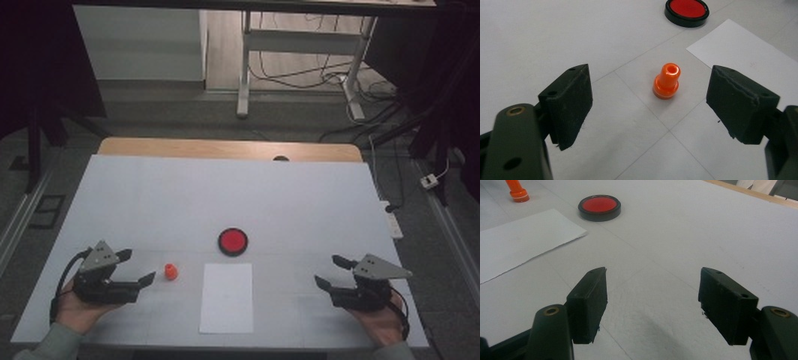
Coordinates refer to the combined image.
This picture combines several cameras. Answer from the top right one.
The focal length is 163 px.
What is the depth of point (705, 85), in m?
0.19
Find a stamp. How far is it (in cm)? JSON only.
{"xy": [666, 81], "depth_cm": 15.8}
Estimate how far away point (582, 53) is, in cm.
20.1
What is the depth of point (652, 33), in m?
0.23
